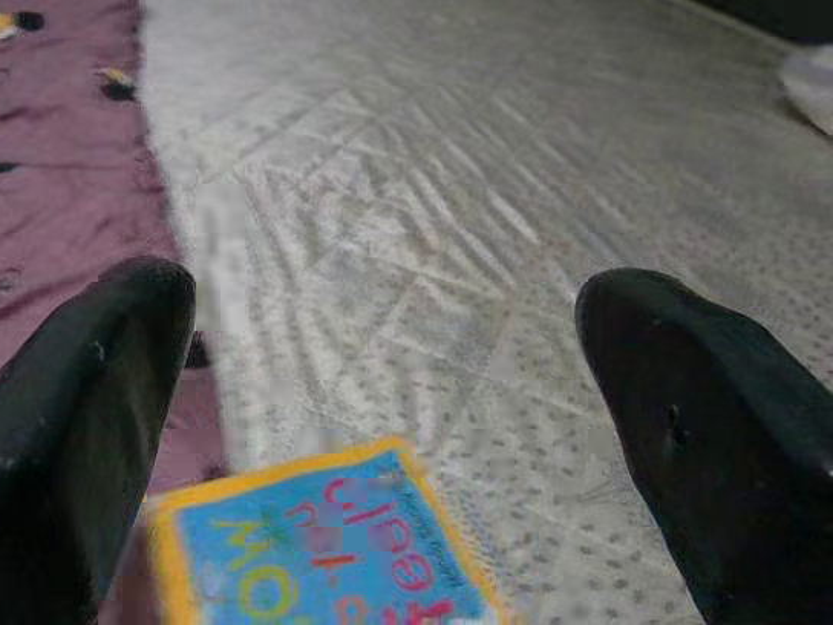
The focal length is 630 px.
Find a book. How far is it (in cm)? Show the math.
Pixel: (340, 536)
Edge pixels: (151, 536), (455, 530)
Span in pixels = √((455 - 151)² + (536 - 530)²) = 304 px
Physical span ≈ 18.8 cm
Depth = focal length · physical span / span in pixels = 630 · 18.8 / 304 = 39.0 cm
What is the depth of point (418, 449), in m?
0.455
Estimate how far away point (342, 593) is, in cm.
35.8
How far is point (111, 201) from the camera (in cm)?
64.1
